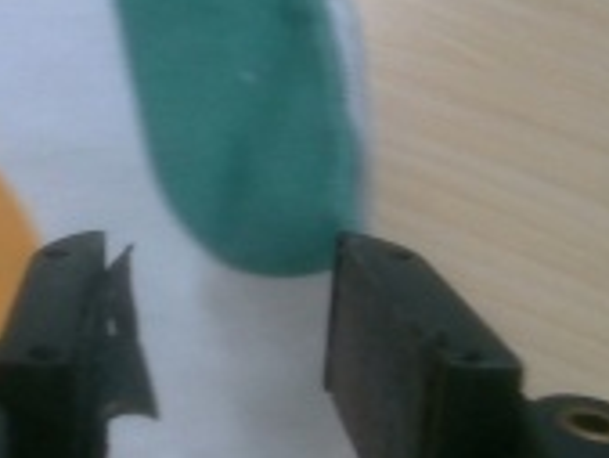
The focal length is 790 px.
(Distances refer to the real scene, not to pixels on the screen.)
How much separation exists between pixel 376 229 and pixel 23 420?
157 millimetres

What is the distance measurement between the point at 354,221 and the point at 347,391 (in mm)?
120

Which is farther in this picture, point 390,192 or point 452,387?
point 390,192

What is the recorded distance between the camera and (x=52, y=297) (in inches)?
3.26

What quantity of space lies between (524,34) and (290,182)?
120 millimetres

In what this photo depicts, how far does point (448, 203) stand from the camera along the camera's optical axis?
233 mm

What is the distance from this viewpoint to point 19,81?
0.709 feet

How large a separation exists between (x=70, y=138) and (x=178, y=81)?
3.8 cm

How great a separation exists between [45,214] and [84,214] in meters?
0.010

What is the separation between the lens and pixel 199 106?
0.735 ft

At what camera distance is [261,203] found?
0.210 meters

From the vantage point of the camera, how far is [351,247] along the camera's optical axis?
100 millimetres

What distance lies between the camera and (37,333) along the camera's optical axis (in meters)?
0.075

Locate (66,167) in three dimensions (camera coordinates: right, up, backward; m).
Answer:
(-0.064, 0.017, -0.204)

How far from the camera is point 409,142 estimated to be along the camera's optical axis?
0.242 metres

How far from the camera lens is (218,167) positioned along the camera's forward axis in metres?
0.213

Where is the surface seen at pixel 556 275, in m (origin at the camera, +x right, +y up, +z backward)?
(0.066, -0.013, -0.228)

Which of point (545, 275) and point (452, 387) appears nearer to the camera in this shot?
point (452, 387)

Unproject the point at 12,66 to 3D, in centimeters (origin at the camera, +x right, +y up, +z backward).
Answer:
(-8.5, 4.8, -21.8)

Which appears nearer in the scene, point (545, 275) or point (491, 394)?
point (491, 394)

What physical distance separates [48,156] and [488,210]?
0.406 feet
